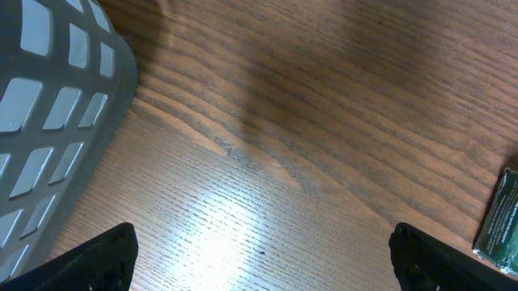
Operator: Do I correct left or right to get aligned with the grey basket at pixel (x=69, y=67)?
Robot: Looks like left.
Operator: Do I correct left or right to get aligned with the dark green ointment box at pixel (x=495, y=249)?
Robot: Looks like right.
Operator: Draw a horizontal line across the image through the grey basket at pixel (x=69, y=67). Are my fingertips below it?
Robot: Yes.
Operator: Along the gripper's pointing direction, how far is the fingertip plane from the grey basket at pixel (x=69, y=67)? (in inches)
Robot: Approx. 2.1 inches.
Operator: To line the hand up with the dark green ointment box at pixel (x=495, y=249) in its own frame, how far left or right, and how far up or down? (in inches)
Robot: The gripper should go 6.1 inches to the right and 2.5 inches down.
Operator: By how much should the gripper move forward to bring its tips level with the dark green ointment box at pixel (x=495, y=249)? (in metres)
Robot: Roughly 0.054 metres ahead of the tips.
